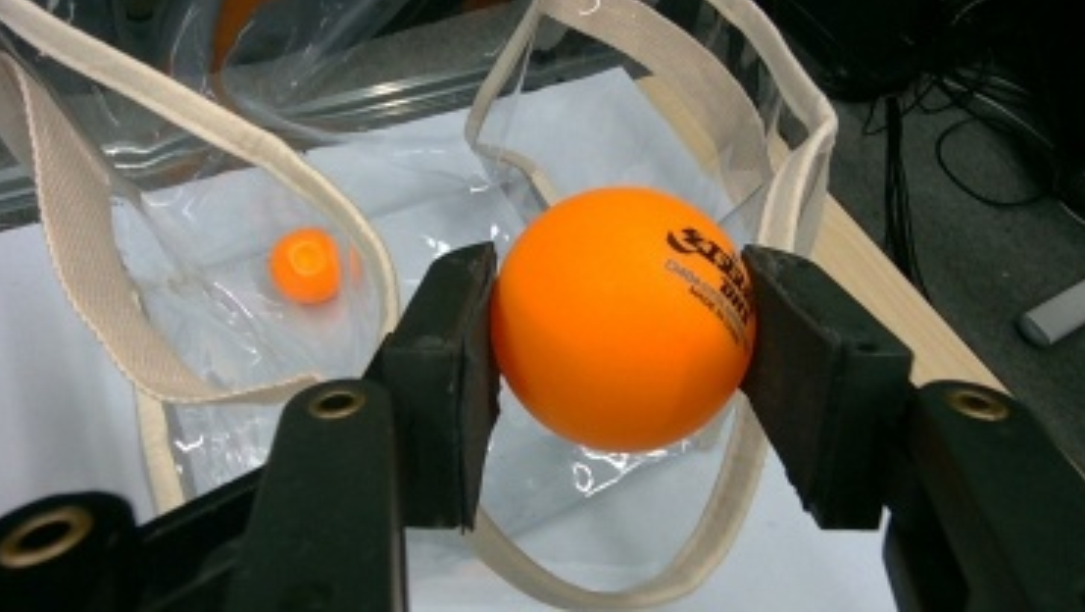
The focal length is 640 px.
Operator: Does the orange ping-pong ball seen at x=304, y=266 measure less than 0.02 metres in width? Reply YES or NO.
Robot: NO
Operator: On screen, must the bag seen at x=427, y=95 move down or up to reach the orange ping-pong ball seen at x=304, y=266?
Robot: down
